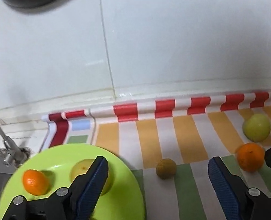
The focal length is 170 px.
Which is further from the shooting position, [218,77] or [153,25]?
[218,77]

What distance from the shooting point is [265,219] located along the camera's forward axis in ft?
0.14

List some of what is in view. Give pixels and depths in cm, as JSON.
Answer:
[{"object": "small orange", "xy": [35, 181], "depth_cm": 18.0}, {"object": "brown fruit", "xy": [165, 168], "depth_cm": 20.1}, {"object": "lime green plate", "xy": [121, 213], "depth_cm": 16.2}]

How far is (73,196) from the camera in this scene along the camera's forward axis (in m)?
0.07

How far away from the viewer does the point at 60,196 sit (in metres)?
0.07

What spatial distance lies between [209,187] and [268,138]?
6.12 inches

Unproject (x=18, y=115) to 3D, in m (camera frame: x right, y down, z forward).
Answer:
(-0.274, 0.011, 0.318)

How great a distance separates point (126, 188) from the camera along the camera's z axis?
0.612 ft

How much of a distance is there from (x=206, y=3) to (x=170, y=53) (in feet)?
0.35

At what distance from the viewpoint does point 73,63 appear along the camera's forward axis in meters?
0.27

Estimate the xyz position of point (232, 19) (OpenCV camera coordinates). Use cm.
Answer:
(16.0, -15.9, 22.3)

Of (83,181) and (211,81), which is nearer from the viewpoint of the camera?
(83,181)

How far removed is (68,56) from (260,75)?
382mm

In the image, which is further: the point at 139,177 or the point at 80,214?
the point at 139,177

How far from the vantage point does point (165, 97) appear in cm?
29.5

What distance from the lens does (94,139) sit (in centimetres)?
28.9

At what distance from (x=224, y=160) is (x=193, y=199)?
0.266 ft

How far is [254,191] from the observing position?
6.2cm
